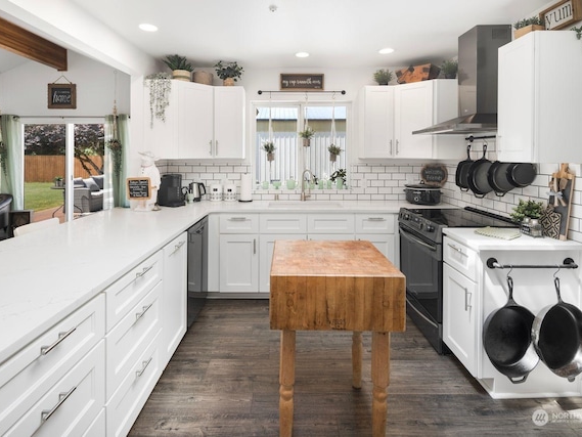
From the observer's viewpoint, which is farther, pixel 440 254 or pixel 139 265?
pixel 440 254

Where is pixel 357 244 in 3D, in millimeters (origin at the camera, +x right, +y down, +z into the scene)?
(437, 169, 2774)

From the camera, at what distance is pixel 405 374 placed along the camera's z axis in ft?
9.26

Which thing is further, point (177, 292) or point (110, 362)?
point (177, 292)

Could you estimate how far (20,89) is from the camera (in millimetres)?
5778

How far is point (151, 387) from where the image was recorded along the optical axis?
2.44 m

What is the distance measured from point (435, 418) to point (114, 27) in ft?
12.1

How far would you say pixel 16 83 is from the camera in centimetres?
577

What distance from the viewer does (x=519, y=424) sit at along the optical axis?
2275 mm

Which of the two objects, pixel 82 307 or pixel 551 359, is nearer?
pixel 82 307

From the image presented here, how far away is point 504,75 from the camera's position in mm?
2803

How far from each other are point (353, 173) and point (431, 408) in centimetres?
302

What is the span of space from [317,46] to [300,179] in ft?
5.06

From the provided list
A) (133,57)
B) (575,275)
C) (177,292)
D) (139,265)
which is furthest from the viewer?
(133,57)

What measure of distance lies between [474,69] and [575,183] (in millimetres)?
1292

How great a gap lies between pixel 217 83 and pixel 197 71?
0.25 metres

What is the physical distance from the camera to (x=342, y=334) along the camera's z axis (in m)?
3.47

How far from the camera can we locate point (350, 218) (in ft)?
13.9

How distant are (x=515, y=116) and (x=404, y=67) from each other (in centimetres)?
236

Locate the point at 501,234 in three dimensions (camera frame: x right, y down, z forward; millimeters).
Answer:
(1353, 105, 2718)

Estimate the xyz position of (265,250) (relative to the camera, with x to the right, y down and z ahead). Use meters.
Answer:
(-0.26, 0.32, 4.29)

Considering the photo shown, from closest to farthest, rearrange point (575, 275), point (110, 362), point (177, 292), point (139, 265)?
point (110, 362), point (139, 265), point (575, 275), point (177, 292)

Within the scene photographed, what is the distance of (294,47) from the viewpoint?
13.4 ft
